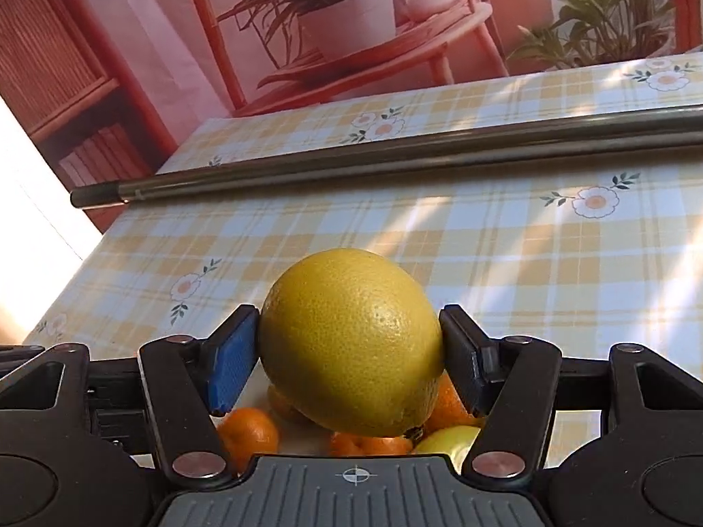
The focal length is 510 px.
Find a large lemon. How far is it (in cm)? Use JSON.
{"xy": [348, 331], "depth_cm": 11.4}
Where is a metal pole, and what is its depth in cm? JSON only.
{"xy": [276, 171], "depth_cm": 45.3}
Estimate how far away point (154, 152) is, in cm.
73.7
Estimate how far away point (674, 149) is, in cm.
30.4
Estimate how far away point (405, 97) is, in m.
0.525
